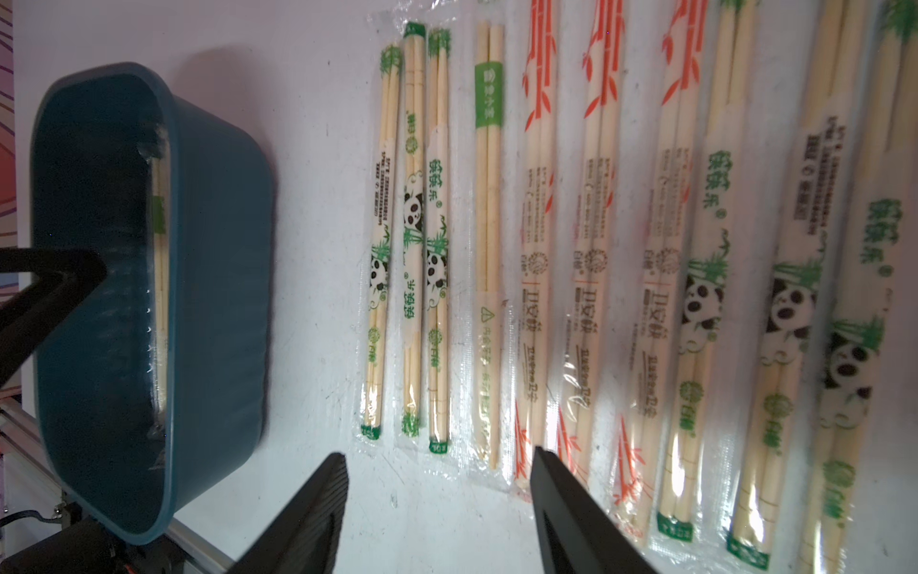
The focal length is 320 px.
(1) How far does the hand need to go straight ahead to be even with the storage box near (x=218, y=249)?
Solution: 99 millimetres
(2) Relative to the gripper, is the storage box on the left?
Solution: yes
(3) Please tell me how far I should go up or down in the end effector's frame to center on the storage box.
Solution: up 27 millimetres
